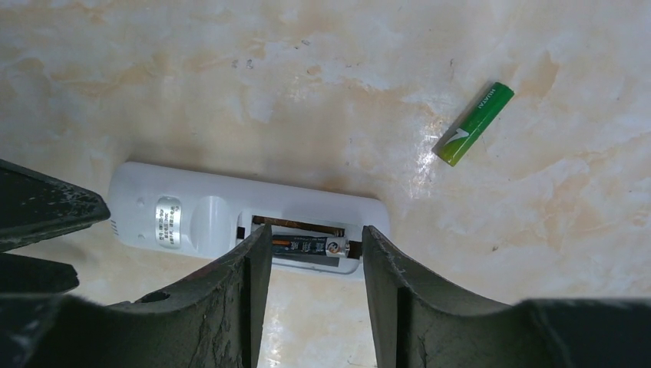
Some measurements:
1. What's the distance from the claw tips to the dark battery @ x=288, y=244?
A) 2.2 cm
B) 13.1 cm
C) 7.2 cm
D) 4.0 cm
A) 2.2 cm
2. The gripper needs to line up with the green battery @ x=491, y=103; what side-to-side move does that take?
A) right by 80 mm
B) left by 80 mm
A) right by 80 mm
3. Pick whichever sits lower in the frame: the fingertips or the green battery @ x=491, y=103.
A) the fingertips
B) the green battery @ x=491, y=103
A) the fingertips
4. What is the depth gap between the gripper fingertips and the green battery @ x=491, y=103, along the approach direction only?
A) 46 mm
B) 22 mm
A) 46 mm
